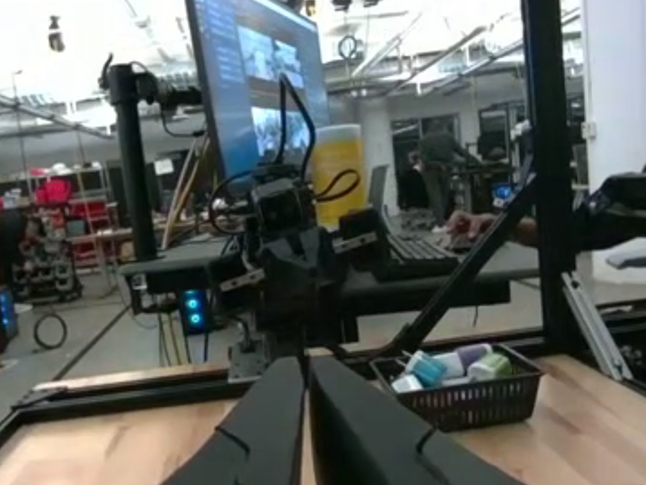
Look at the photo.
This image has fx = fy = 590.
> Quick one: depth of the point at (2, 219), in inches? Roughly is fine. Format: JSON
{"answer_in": 190}
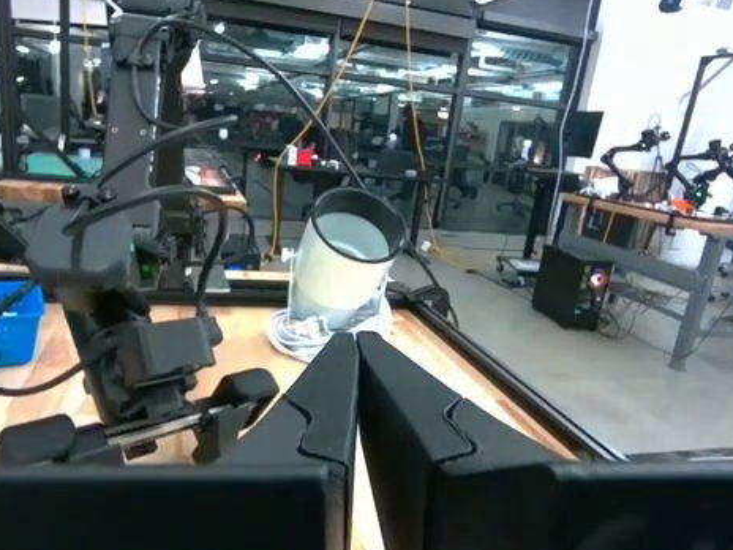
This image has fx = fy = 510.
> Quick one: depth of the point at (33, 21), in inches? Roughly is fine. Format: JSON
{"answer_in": 105}
